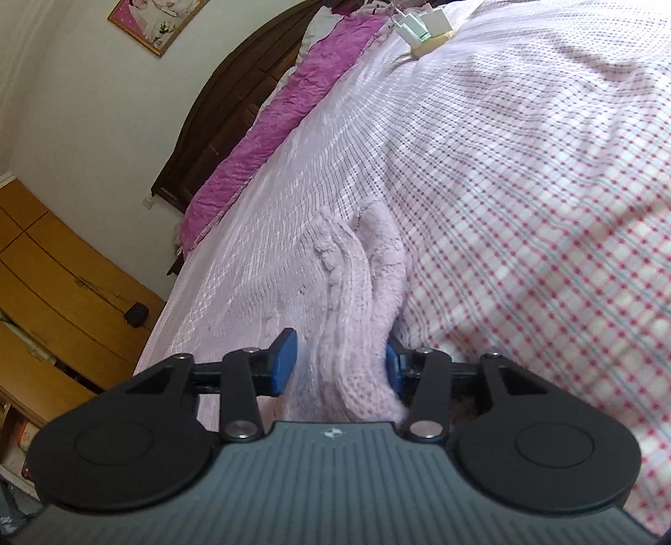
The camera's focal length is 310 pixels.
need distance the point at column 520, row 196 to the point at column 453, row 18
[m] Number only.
0.734

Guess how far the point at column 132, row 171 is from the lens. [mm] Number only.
2014

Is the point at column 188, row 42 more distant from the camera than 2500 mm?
No

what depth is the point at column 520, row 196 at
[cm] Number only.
13.0

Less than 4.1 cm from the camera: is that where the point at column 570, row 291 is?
No

